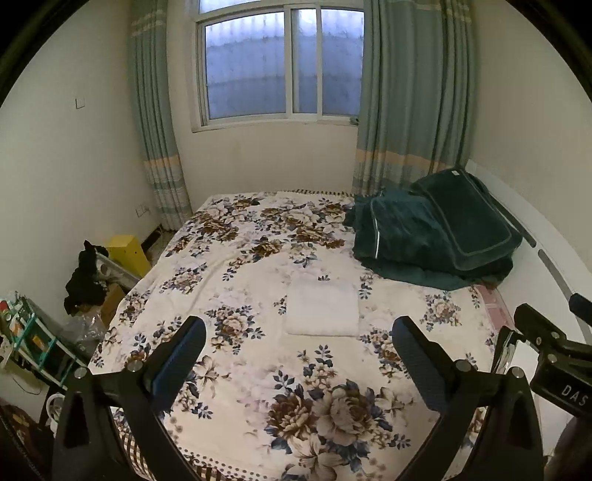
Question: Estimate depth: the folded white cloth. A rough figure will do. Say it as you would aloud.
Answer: Seventy-seven centimetres.

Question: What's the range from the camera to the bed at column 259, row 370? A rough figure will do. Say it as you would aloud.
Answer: Sixty-one centimetres.

